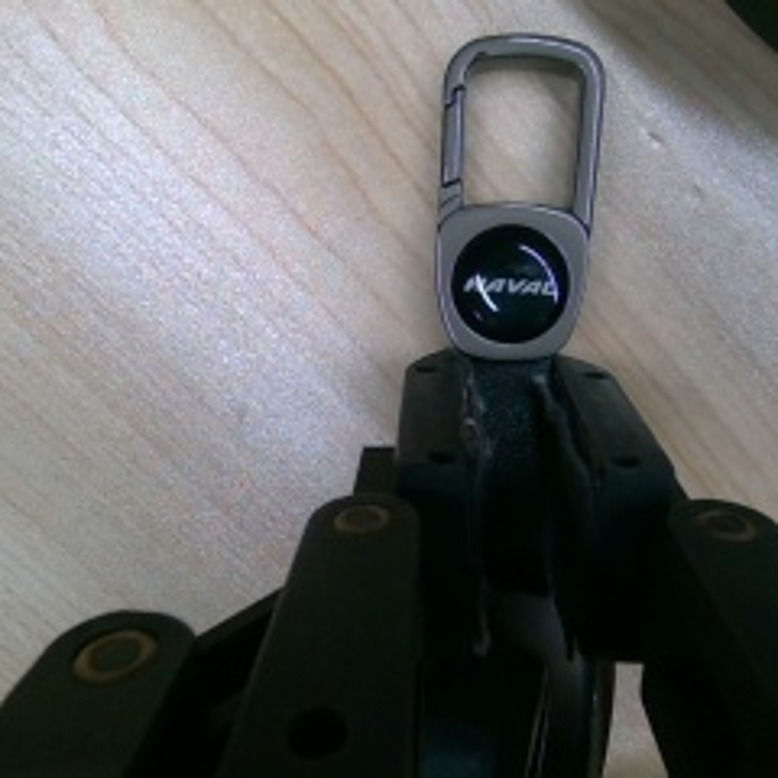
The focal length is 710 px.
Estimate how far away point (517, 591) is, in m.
0.085
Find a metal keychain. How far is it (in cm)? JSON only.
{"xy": [510, 244], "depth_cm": 8.0}
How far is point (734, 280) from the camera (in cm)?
10.3
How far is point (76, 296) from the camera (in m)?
0.105
